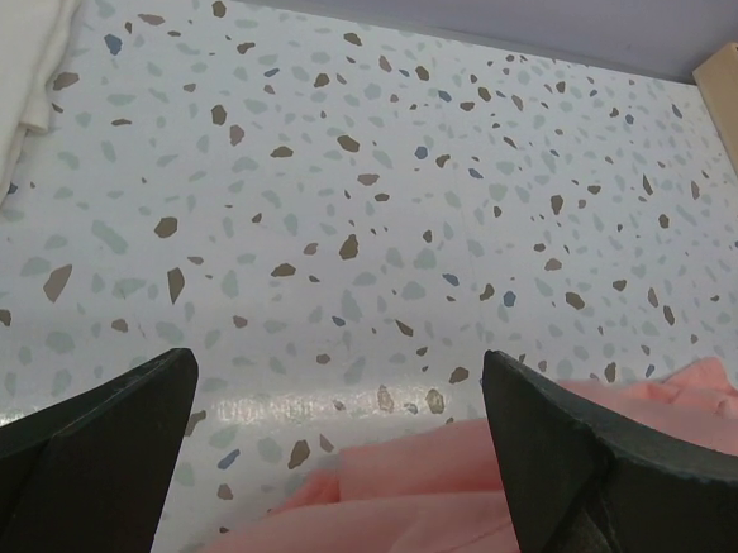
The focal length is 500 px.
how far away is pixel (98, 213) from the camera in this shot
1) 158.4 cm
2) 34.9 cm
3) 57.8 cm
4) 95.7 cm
2
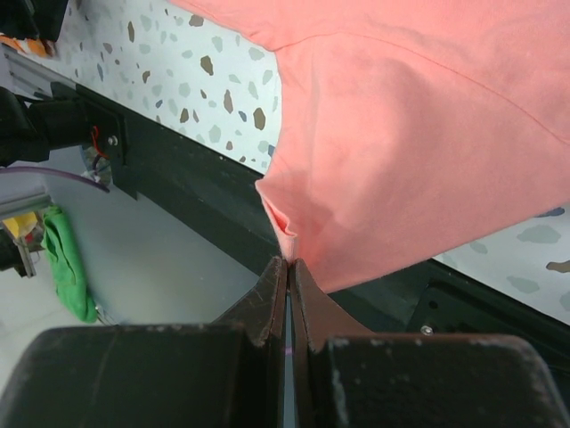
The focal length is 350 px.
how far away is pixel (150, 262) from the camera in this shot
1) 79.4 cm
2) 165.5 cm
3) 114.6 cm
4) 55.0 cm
4
